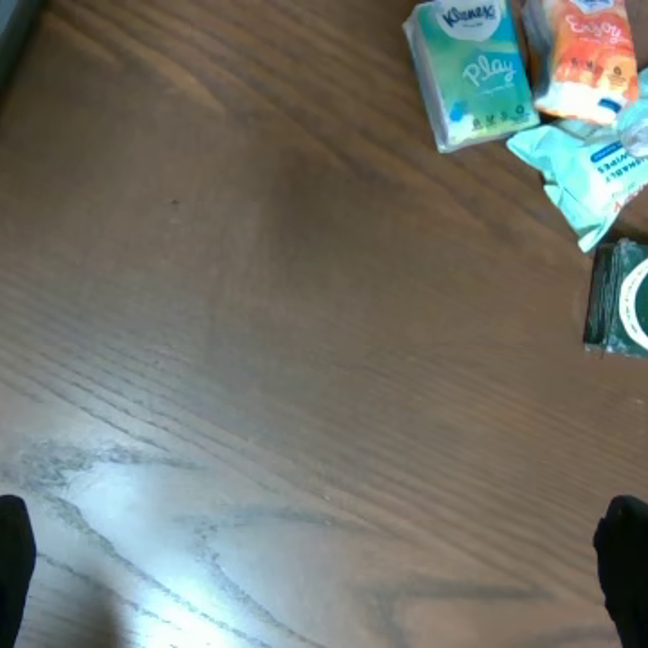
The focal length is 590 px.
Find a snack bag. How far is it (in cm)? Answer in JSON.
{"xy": [580, 36], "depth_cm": 28.8}
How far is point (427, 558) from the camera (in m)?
0.336
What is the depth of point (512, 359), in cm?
33.8
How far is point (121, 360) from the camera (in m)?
0.311
